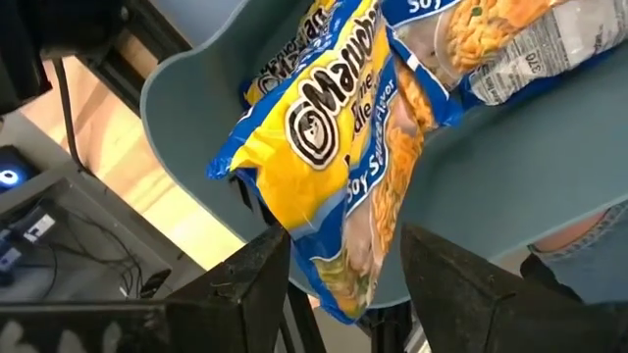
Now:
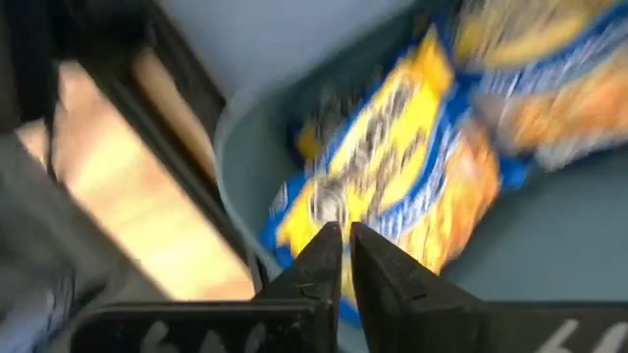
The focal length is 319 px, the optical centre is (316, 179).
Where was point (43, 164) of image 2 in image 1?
[69, 154]
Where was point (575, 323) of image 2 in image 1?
on the gripper
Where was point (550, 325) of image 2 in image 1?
on the gripper
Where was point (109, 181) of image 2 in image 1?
[125, 162]
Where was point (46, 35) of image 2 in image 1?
moved
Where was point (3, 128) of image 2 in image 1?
moved
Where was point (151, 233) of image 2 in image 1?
[171, 206]
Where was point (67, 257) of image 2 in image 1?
[131, 254]
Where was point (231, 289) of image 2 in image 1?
hidden
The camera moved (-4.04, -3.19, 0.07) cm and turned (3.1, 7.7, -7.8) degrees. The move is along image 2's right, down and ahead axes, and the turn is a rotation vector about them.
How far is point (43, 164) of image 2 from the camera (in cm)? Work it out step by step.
In image 1: (69, 154)
Lens distortion: small
Without the rotation = (69, 154) rotated by (-3.1, -7.7, 7.8) degrees = (-1, 129)
Disparity in x = -1 - 43 = -44 px
Pixels from centre = -1 - 316 = -317 px
Depth = (focal length × move right - pixels from centre × move ahead) / disparity = (319 × (-4.04) - (-317) × 0.07) / (-44) = (-1288.76 - (-22.19)) / (-44) = -1266.57 / (-44) = 28.8 cm
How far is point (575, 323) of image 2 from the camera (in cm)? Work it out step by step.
In image 1: it moves with the camera, so can't triangulate
Estimated depth ≈ 3.5 cm
